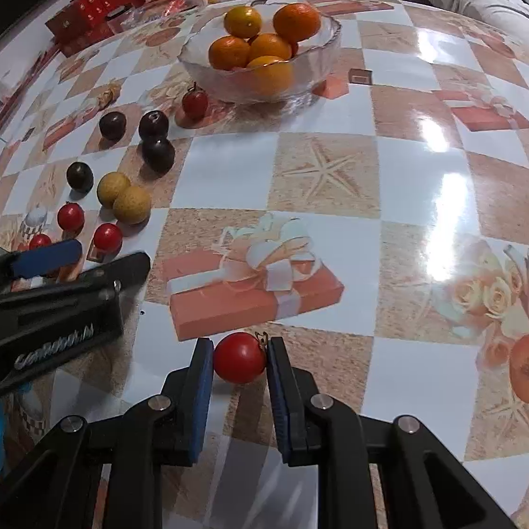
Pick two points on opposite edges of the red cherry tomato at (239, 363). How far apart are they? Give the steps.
True size ≈ 2.1 cm
Opposite edges: (227, 335), (248, 382)
Size in the image = √((248 − 227)² + (382 − 335)²) = 51 px
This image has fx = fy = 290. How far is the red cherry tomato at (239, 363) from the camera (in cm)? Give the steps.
Distance = focal length × true size / size in the image = 290 × 2.1 / 51 = 11.9 cm
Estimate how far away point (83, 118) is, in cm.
27.4
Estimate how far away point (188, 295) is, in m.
0.166
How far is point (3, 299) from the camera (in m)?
0.085
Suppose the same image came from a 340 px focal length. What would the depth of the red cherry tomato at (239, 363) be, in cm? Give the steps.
Distance = focal length × true size / size in the image = 340 × 2.1 / 51 = 14.0 cm
